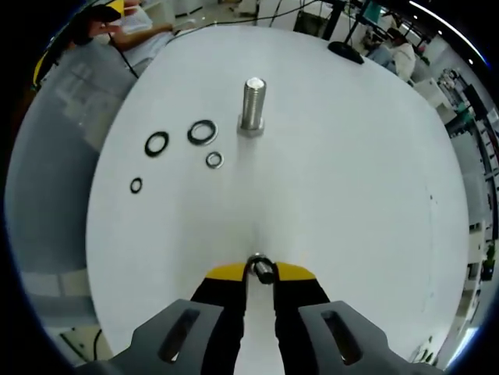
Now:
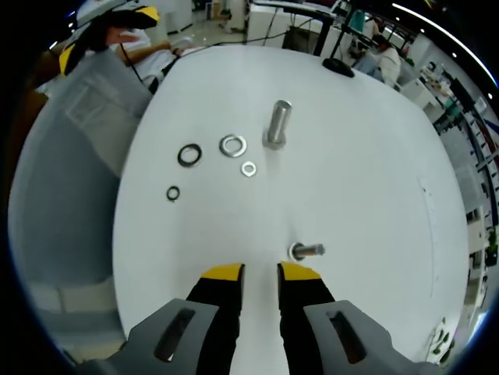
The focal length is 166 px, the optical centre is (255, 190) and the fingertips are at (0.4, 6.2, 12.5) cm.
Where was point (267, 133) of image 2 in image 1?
[242, 119]
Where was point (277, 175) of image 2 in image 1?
[250, 166]
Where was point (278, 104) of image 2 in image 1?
[248, 83]
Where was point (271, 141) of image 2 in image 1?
[246, 127]
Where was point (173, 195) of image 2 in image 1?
[136, 187]
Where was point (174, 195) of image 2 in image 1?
[137, 188]
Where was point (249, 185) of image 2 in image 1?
[216, 176]
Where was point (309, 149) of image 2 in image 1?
[296, 139]
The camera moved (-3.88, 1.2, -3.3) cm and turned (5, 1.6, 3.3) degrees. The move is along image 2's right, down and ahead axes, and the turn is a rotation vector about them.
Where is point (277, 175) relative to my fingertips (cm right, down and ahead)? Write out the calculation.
Match in image 1: (250, 166)
Lens distortion: small
Corrected for the turn = (250, 166) rotated by (-5, -1.6, -3.3) degrees = (244, 181)
Parallax in x = 244 - 277 = -33 px
Pixels from centre = 244 - 255 = -11 px
Depth = (focal length × move right - pixels from centre × move ahead) / parallax = (166 × (-3.88) - (-11) × (-3.3)) / (-33) = (-644.08 - 36.3) / (-33) = -680.38 / (-33) = 20.6 cm
Right of the camera = (x - centre x) × depth / focal length = (277 - 255) × 20.6 / 166 = 2.7 cm
Down from the camera = (y - centre y) × depth / focal length = (175 - 190) × 20.6 / 166 = -1.9 cm
Offset = (right, down, depth) - fingertips = (2.7, -1.9, 20.6) - (0.4, 6.2, 12.5) = (2.3, -8.1, 8.1) cm
If I closed now, would that point be between the fingertips? no
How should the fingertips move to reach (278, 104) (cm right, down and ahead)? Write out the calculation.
Match in image 1: (248, 83)
Lens distortion: too large to triangulate
Depth ≈ 15.8 cm
Right of the camera ≈ 2.5 cm
Down from the camera ≈ -9.2 cm
Offset = (right, down, depth) - fingertips = (2.5, -9.2, 15.8) - (0.4, 6.2, 12.5) = (2.1, -15.4, 3.3) cm
If I closed now, would that point be between the fingertips? no
